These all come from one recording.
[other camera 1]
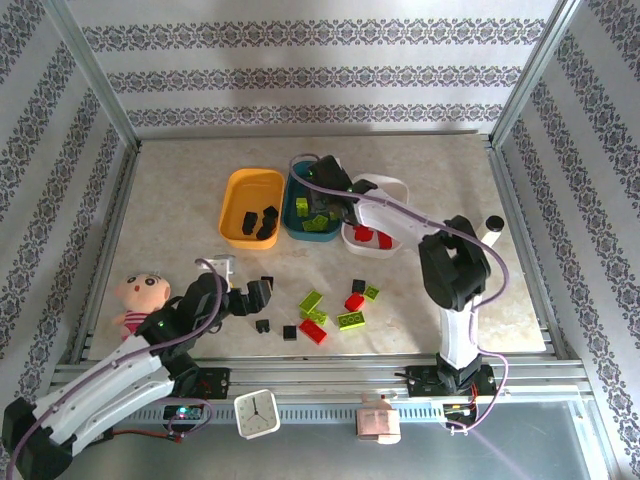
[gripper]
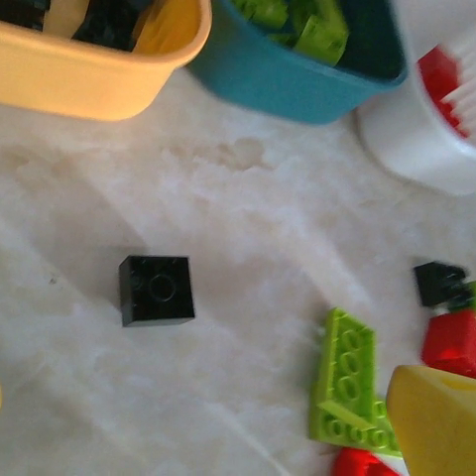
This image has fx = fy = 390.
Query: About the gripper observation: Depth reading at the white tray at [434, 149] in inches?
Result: Around 11.3 inches.
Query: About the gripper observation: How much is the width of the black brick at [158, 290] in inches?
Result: Around 1.4 inches.
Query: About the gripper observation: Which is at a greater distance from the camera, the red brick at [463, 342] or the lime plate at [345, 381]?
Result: The red brick.
